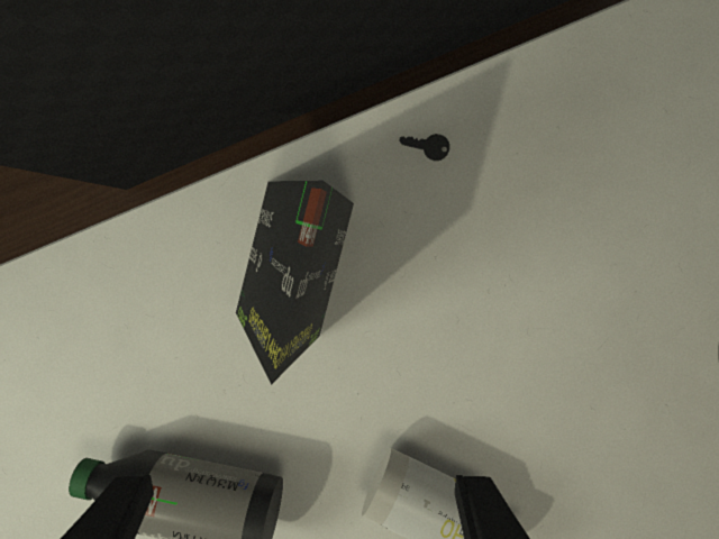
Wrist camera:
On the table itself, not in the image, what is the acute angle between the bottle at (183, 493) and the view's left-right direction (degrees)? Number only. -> 10
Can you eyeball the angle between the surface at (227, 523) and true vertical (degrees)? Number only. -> 81
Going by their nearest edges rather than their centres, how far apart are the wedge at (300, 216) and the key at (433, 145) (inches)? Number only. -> 2.3
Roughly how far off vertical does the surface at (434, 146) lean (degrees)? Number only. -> 90
